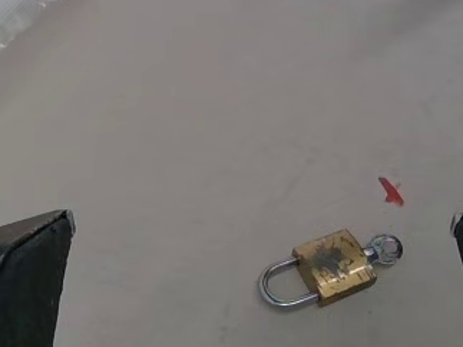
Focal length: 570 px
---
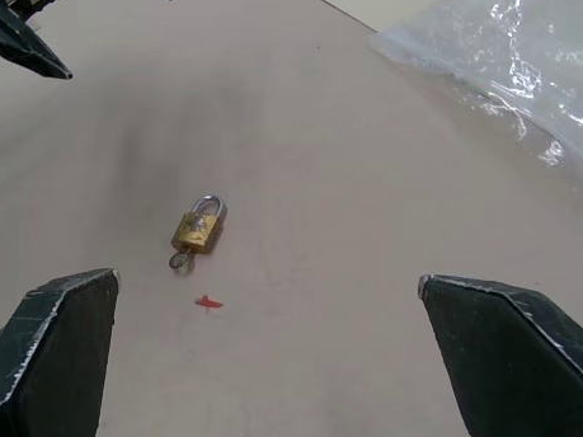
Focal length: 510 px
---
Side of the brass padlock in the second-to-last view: right.
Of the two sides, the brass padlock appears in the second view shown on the left.
